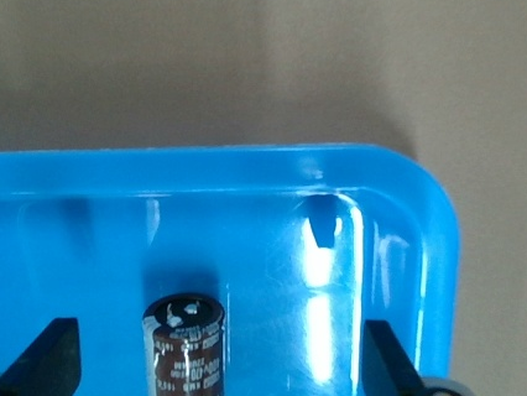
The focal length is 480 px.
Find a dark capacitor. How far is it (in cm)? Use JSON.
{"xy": [187, 368], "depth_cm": 16.7}
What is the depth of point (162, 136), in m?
0.18
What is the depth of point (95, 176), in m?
0.15
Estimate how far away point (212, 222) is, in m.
0.18
